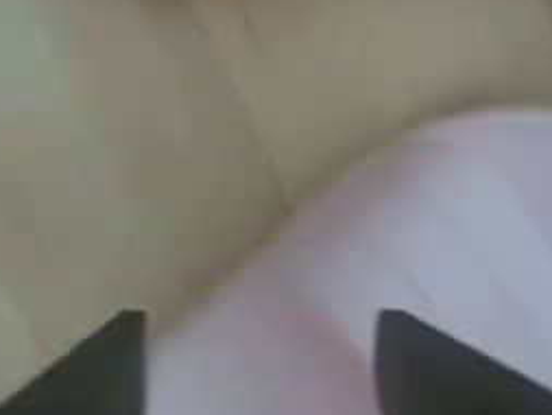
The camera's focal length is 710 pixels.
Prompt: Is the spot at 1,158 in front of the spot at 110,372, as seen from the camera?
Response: No

